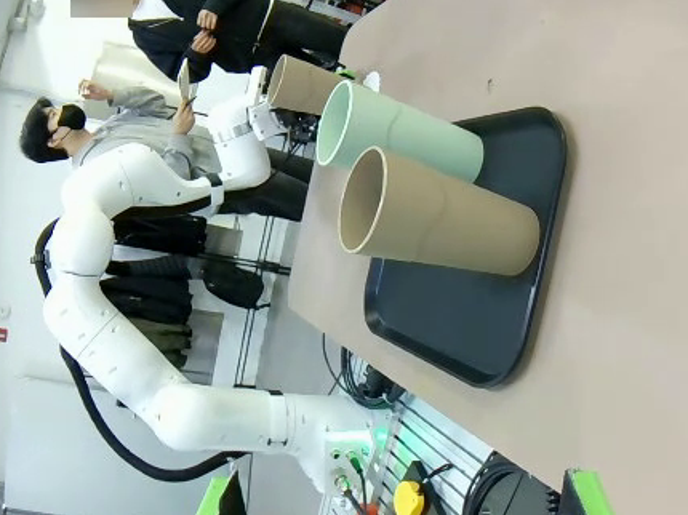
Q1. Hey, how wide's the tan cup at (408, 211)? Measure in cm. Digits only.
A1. 7

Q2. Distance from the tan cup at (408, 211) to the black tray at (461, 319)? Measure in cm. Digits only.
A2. 19

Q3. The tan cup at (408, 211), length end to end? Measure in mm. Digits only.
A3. 169

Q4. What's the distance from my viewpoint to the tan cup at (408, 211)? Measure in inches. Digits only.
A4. 17

